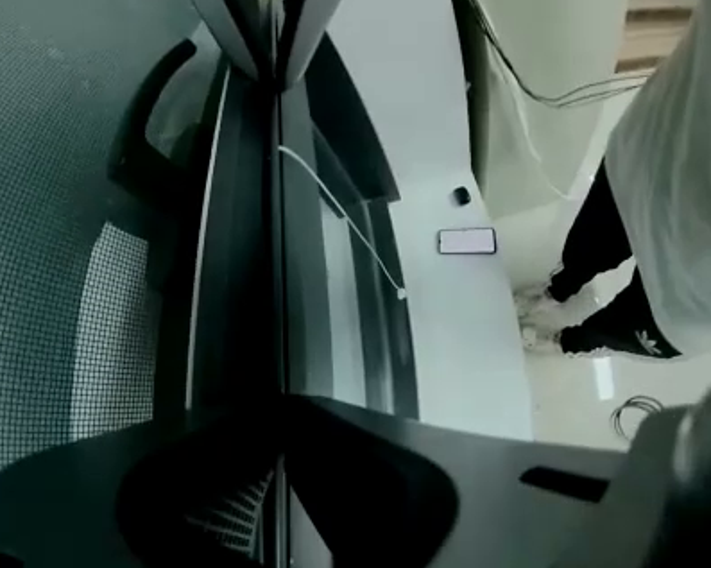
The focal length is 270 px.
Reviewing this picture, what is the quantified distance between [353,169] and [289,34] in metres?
0.647

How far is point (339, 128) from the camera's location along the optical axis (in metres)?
0.598

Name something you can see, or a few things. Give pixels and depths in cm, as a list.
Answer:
- bar (276, 284): 12.0 cm

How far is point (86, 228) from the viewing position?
3.74 inches

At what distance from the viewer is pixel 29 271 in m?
0.061

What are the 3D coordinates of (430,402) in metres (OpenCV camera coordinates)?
(0.230, 0.341, 0.786)

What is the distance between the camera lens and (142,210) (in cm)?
12.1

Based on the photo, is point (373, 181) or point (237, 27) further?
point (373, 181)

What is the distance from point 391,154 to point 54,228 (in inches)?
31.77

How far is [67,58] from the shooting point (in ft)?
0.224

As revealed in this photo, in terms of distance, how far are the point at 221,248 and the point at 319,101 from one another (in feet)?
1.811

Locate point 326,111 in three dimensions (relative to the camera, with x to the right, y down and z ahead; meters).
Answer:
(-0.046, -0.385, 0.545)

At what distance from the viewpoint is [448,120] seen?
689 mm

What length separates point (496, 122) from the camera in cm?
66.4

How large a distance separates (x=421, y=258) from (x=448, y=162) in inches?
12.67

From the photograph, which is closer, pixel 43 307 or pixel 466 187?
pixel 43 307

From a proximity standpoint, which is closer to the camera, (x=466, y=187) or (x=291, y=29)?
(x=291, y=29)

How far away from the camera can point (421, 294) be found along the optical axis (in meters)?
0.862
